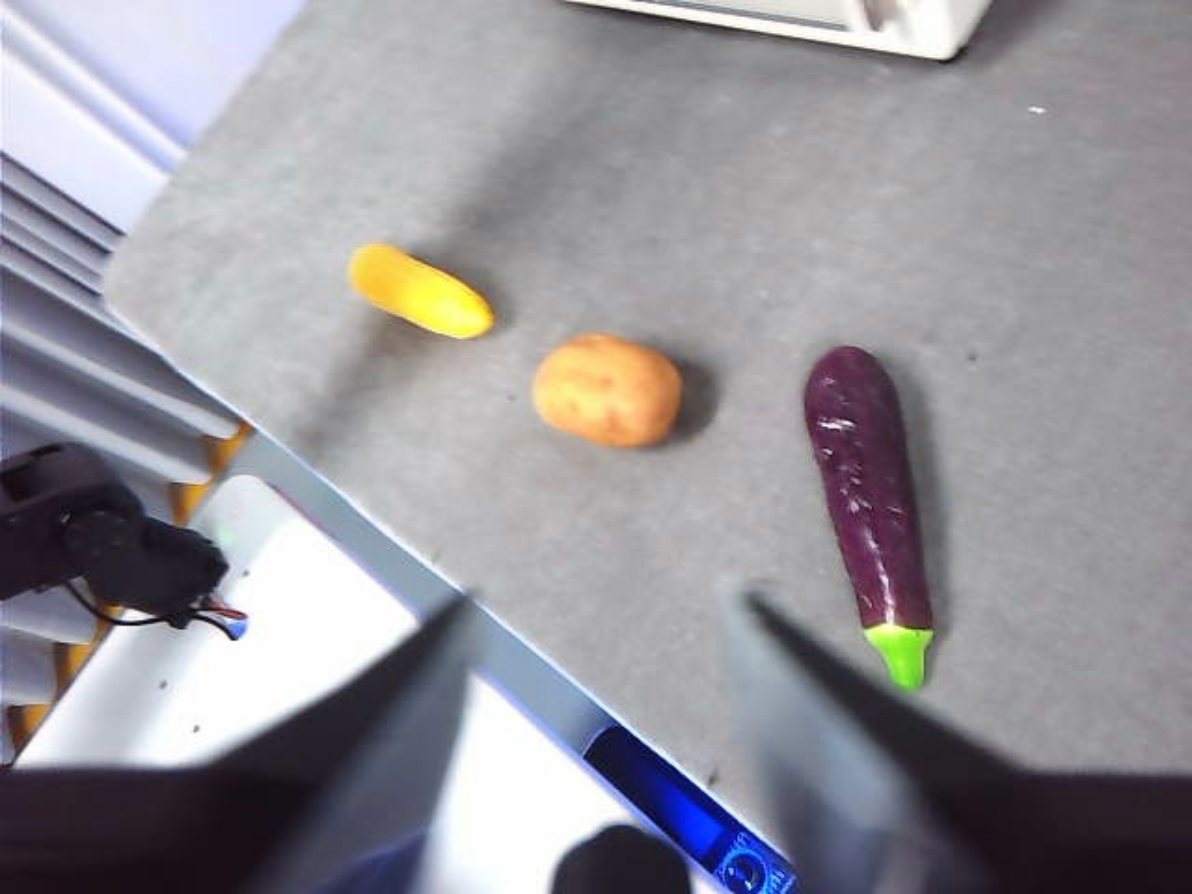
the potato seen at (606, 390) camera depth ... 18.0 inches
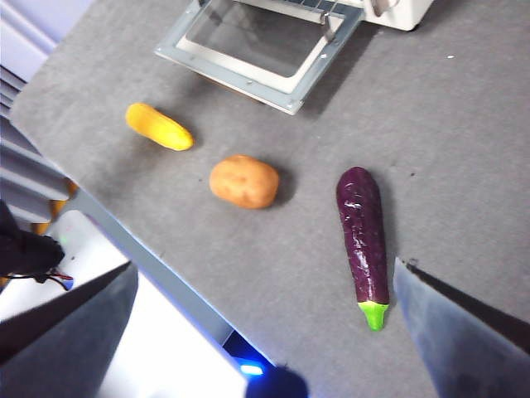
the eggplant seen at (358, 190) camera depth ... 15.4 inches
